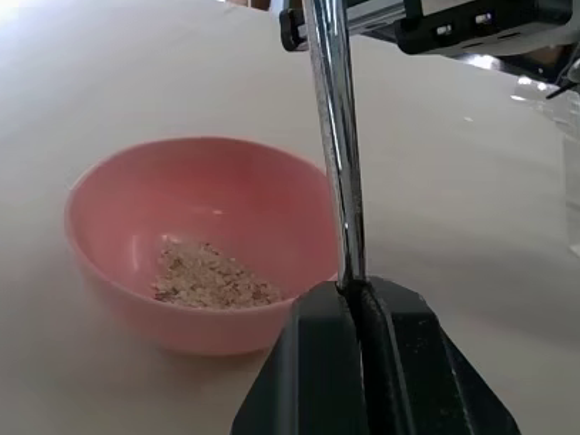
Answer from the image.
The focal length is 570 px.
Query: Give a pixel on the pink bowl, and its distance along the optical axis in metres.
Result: (198, 237), 0.301 meters
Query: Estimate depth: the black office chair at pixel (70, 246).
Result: not in frame
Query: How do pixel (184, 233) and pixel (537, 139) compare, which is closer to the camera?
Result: pixel (184, 233)
